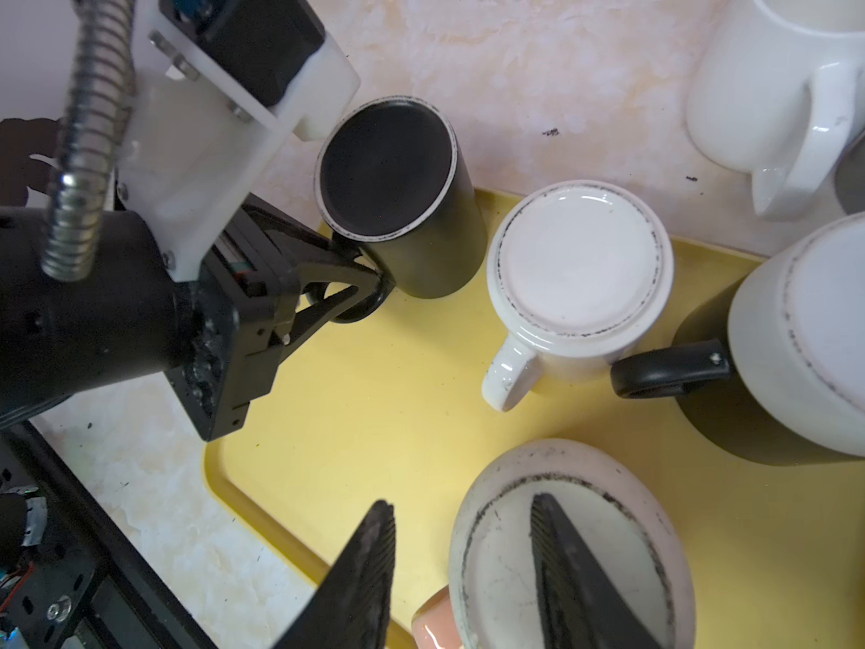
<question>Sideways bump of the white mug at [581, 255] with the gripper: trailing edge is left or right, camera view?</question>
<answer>Left</answer>
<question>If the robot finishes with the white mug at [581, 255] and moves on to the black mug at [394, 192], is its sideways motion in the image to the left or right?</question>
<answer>Left</answer>
